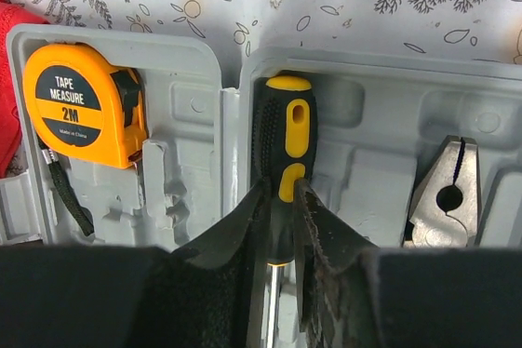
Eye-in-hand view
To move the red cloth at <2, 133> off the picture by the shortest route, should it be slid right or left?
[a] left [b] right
a

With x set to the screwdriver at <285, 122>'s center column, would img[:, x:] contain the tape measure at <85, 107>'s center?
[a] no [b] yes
a

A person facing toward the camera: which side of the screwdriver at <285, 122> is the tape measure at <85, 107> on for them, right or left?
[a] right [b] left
a

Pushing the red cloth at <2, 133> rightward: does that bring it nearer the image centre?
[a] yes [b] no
a

